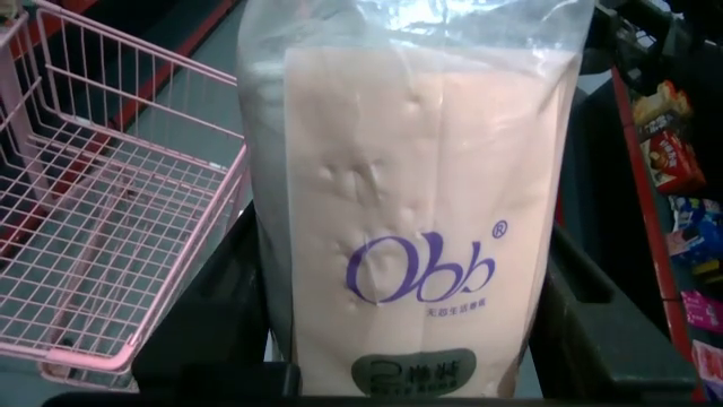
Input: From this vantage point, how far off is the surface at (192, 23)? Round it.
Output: 142 cm
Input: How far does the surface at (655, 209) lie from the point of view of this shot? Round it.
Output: 104 cm
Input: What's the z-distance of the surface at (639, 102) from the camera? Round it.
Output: 119 cm
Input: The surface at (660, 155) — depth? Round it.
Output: 109 cm
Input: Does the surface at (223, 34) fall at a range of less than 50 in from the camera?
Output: nope
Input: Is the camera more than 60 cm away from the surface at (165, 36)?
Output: yep
